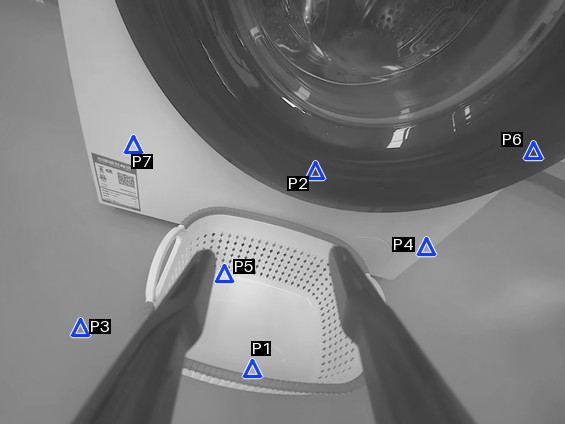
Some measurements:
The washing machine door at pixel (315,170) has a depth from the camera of 34.7 centimeters.
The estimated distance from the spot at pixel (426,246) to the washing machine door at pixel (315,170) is 28.0 centimeters.
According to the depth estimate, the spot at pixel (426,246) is 49.8 centimeters from the camera.
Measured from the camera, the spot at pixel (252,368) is 41.8 centimeters away.
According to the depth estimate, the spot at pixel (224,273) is 50.1 centimeters from the camera.
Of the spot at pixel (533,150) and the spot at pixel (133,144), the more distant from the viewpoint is the spot at pixel (133,144).
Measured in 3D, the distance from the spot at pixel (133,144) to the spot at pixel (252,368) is 36.1 centimeters.
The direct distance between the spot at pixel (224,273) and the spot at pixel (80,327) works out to 21.6 centimeters.
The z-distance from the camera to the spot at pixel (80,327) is 38.4 centimeters.
